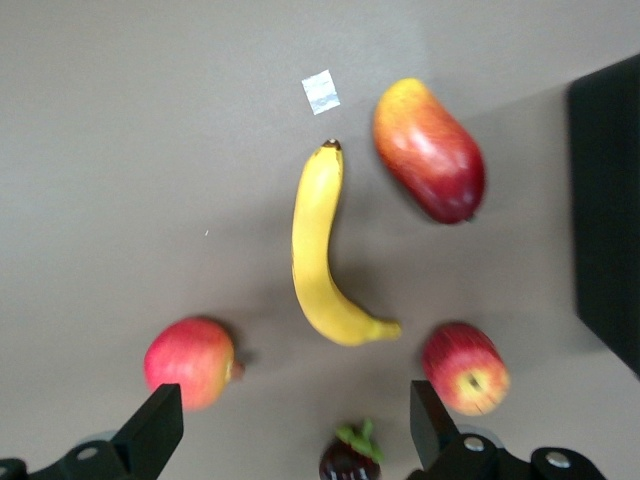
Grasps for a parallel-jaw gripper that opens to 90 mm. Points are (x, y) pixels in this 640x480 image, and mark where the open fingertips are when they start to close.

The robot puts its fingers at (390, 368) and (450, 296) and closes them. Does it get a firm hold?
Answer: No

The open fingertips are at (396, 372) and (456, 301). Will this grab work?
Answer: No

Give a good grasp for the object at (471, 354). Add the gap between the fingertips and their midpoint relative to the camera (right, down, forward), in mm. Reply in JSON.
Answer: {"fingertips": [[419, 384], [506, 342]], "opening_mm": 85, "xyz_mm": [124, 107, 345]}

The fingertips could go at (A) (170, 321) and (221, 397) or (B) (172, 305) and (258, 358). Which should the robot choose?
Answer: A

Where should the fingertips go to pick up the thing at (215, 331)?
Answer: [[153, 330], [235, 386]]

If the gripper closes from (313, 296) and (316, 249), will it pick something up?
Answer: No

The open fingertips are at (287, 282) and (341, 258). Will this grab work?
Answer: Yes

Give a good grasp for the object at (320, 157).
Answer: [[282, 270], [343, 251]]

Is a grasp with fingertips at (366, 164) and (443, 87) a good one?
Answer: Yes

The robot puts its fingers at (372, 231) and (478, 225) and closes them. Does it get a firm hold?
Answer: No

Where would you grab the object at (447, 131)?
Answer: [[388, 190], [470, 119]]

